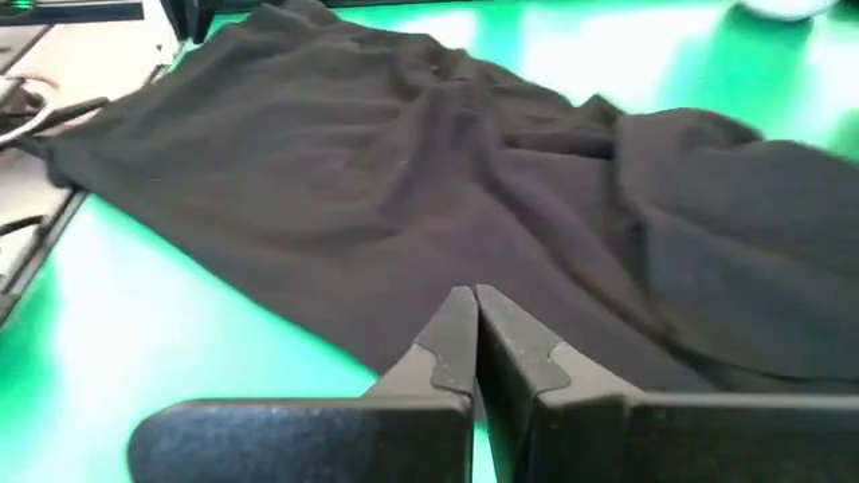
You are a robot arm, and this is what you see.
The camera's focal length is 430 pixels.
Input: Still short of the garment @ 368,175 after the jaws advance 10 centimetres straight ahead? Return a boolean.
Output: true
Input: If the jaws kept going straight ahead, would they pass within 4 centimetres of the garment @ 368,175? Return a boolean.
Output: false
